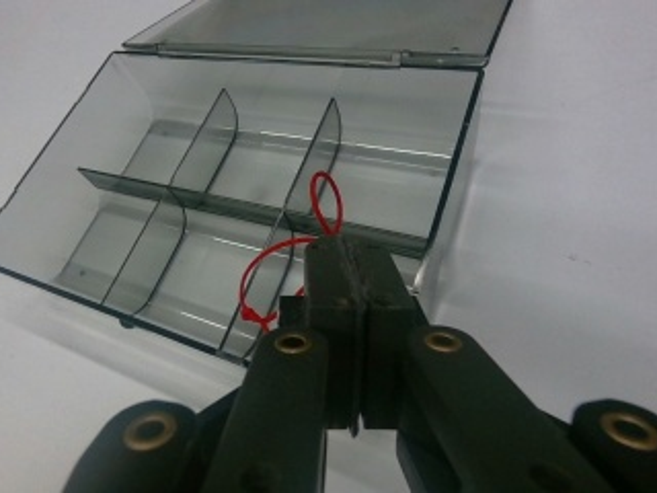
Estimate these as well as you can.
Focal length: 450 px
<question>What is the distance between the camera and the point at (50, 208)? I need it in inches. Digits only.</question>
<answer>8.1</answer>
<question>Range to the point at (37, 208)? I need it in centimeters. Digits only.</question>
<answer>19.9</answer>
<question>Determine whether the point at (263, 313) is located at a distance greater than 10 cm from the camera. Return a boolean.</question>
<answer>True</answer>
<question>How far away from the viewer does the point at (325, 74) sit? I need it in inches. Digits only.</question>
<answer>9.3</answer>
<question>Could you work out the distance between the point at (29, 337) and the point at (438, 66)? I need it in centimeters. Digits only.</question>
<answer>21.8</answer>
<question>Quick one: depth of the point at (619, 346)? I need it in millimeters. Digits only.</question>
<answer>148</answer>
